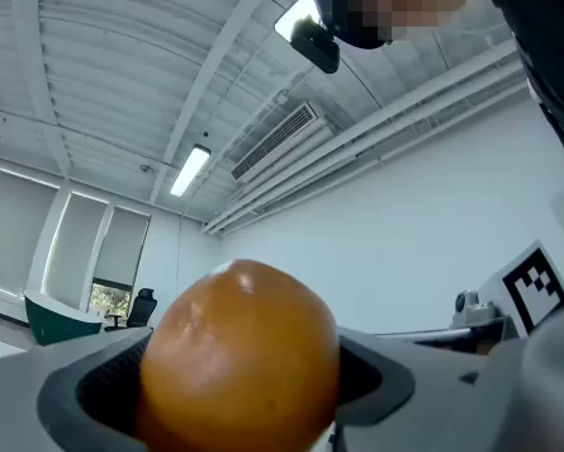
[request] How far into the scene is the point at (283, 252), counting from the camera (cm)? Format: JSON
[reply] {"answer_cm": 243.8}
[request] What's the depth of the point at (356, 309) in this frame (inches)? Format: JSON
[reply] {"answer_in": 61.1}
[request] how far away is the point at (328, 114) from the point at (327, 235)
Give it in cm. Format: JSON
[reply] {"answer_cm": 118.3}
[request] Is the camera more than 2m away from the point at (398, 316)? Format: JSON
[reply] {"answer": false}
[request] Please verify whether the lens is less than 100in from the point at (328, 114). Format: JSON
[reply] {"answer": true}
